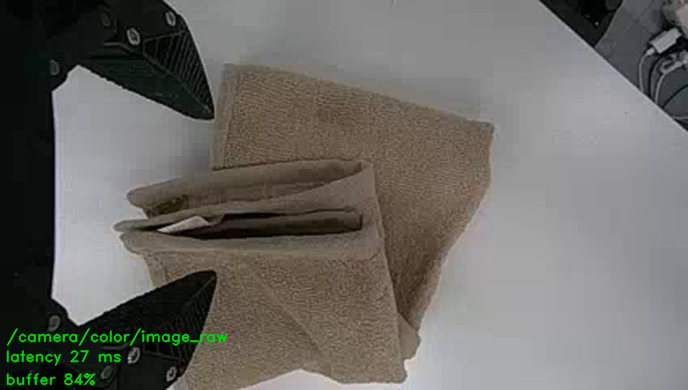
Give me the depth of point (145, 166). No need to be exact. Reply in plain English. Depth: 235 mm.
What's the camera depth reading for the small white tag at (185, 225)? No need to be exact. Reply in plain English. The depth is 206 mm.
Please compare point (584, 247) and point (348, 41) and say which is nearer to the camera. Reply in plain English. Going with point (348, 41).
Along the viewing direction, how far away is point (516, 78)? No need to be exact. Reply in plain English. 236 mm, roughly.
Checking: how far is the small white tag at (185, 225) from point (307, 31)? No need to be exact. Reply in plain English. It's about 138 mm.
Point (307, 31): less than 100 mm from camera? no
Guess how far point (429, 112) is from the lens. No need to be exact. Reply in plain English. Maybe 227 mm.
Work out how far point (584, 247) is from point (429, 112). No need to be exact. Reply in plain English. Roughly 186 mm in a straight line.
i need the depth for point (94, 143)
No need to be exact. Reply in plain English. 226 mm or so.
